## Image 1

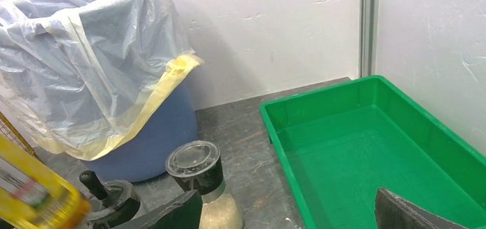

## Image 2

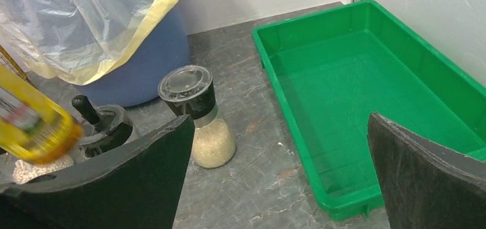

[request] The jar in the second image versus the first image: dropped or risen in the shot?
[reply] risen
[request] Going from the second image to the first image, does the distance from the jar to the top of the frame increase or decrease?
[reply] increase
